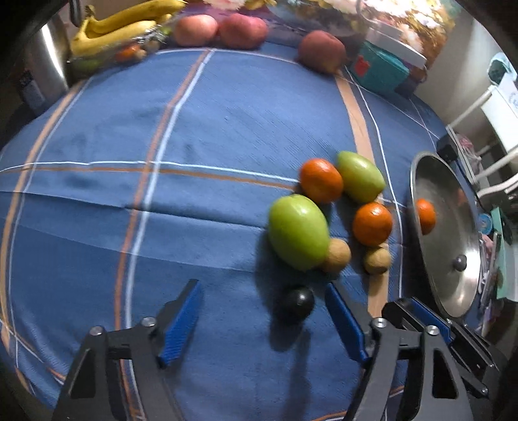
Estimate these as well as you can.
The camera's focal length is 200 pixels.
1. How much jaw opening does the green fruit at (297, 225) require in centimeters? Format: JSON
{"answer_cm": 3.8}
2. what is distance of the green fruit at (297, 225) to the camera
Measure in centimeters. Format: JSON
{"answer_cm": 11.7}
